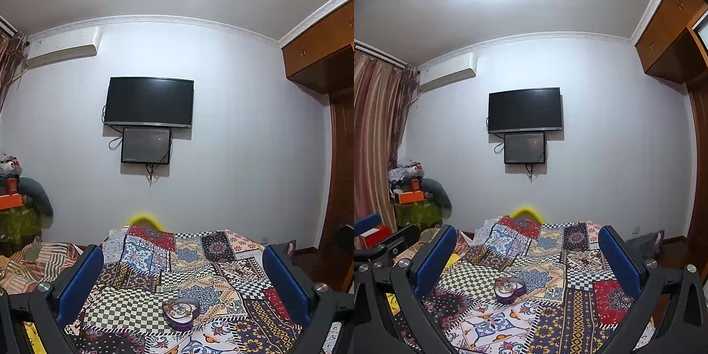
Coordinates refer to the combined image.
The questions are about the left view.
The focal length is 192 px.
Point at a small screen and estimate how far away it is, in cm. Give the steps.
Location: (146, 146)
Edge pixels: (121, 144), (170, 147)
Apparent size = √((170 - 121)² + (147 - 144)²) = 49 px
True size ≈ 39.6 cm
Depth = focal length · true size / apparent size = 192 · 39.6 / 49 = 155.2 cm
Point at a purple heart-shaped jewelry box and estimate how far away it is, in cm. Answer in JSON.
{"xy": [181, 312], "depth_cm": 42.6}
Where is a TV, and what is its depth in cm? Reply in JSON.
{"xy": [149, 102], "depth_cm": 145.0}
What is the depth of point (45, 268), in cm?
78.8
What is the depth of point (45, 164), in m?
1.44
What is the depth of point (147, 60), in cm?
144.4
